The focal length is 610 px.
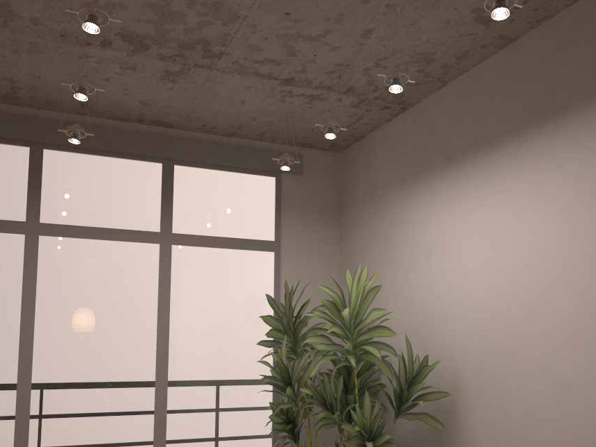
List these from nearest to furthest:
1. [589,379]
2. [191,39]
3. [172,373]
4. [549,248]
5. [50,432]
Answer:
[589,379] < [549,248] < [191,39] < [50,432] < [172,373]

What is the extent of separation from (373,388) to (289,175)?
222cm

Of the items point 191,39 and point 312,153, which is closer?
point 191,39

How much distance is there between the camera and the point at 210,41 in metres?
3.87

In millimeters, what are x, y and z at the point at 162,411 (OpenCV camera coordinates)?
(-1111, 1533, 4897)

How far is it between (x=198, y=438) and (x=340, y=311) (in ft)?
6.42

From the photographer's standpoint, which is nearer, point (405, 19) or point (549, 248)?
point (549, 248)

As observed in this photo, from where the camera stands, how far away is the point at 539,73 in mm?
3562

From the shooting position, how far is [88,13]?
2766 millimetres

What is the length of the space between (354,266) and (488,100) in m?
2.04

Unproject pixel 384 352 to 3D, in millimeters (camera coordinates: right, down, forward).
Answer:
(694, 1038, 4858)

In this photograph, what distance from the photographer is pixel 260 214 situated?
5.54 metres

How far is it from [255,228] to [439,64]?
2194mm

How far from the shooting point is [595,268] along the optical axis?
9.95ft

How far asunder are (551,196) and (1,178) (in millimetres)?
3934

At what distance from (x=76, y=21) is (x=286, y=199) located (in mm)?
2489

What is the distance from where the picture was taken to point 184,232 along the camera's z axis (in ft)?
17.2

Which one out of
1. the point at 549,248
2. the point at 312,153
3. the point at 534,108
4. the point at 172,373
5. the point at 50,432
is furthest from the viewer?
the point at 312,153

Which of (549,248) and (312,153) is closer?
(549,248)

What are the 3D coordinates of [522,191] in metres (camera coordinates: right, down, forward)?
(1.31, -0.19, 3.58)

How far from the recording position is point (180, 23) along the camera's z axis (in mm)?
3669

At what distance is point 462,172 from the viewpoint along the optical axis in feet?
13.6

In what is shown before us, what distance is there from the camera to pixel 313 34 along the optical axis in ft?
12.3
